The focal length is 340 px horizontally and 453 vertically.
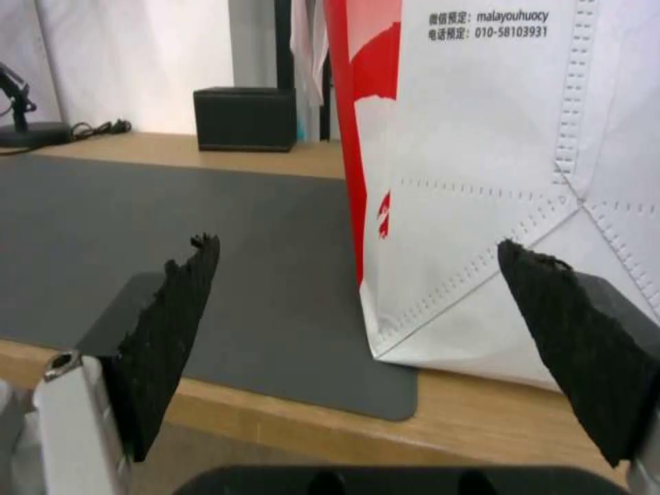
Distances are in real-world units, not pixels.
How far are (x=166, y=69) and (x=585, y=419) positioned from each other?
100.6 centimetres

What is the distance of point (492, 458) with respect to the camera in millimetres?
189

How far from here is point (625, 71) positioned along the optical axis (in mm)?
160

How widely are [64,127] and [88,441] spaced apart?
1.006 meters

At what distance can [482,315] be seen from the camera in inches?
8.17

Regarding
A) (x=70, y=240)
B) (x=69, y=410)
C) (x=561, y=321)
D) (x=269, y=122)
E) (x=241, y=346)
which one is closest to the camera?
(x=69, y=410)

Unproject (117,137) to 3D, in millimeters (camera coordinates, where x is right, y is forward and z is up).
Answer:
(-555, 860, 211)

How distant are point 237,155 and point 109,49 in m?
0.495

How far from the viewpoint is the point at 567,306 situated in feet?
0.295

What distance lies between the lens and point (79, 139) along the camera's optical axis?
0.831 metres

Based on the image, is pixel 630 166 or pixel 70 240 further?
pixel 70 240

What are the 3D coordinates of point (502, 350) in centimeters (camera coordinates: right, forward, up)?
(10.7, 21.0, -4.9)

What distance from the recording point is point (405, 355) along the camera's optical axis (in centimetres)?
23.2

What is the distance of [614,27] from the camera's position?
0.518ft

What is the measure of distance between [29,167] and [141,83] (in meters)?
0.358

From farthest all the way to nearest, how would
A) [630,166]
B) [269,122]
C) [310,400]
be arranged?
[269,122] → [310,400] → [630,166]

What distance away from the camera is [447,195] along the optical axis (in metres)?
0.197

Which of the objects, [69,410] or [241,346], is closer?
[69,410]

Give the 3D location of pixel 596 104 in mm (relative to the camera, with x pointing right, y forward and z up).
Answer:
(131, 165, 53)

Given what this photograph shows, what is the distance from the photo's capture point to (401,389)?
8.95 inches

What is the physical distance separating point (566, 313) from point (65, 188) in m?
0.673

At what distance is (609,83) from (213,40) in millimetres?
853
